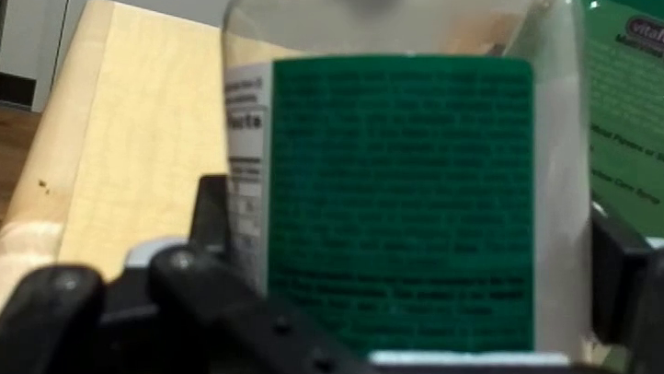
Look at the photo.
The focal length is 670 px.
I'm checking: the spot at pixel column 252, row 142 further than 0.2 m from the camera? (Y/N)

N

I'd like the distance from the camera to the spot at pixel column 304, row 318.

0.098 m

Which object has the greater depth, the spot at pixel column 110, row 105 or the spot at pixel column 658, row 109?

the spot at pixel column 110, row 105

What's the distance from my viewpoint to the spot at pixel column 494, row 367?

0.100 m

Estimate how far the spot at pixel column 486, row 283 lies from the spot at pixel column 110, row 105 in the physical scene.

0.331 m

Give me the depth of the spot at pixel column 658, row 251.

0.132 m

